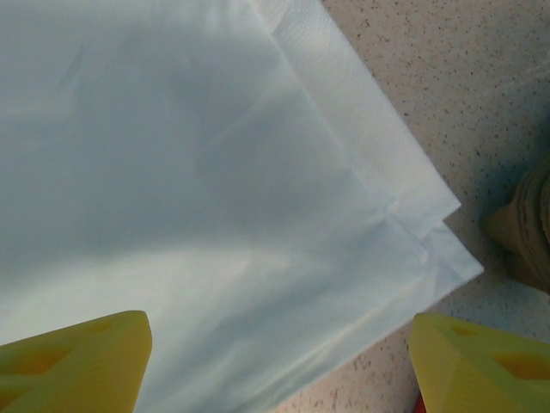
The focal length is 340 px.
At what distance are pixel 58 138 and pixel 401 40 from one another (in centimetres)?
24.0

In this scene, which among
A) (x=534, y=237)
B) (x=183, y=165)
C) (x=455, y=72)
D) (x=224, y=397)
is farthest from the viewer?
(x=455, y=72)

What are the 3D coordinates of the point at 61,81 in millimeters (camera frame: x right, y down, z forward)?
(-89, -52, 138)

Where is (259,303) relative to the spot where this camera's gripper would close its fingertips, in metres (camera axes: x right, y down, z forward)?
(-0.008, 0.006, 0.047)

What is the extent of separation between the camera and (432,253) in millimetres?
145

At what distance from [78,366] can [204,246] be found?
8.2 centimetres

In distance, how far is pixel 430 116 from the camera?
25.2cm

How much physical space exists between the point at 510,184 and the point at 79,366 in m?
0.313

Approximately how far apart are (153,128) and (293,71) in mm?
66

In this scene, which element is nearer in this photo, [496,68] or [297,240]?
[297,240]

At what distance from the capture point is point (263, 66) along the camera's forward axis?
0.147 m

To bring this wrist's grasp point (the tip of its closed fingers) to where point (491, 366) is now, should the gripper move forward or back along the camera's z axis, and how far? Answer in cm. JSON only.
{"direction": "back", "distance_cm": 3.1}

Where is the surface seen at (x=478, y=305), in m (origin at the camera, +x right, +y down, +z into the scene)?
(0.149, 0.073, 0.242)

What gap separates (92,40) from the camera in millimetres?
143

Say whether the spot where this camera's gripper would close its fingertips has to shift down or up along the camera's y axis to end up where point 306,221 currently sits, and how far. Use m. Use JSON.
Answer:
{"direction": "up", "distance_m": 0.027}

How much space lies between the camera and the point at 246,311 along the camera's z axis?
139 mm

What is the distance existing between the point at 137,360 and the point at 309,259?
79 millimetres

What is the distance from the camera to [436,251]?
0.145 m

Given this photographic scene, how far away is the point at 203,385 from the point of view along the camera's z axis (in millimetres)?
129

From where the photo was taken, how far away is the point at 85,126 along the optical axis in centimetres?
13.8

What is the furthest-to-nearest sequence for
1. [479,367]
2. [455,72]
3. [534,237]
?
[455,72] → [534,237] → [479,367]

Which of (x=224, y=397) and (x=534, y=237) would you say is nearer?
(x=224, y=397)

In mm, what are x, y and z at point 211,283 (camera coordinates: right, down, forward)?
(-27, 33, 142)

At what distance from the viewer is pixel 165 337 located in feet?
0.445

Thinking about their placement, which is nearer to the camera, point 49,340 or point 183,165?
point 49,340

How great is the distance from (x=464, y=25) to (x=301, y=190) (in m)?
0.243

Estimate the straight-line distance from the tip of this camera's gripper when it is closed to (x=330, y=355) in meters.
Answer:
0.048
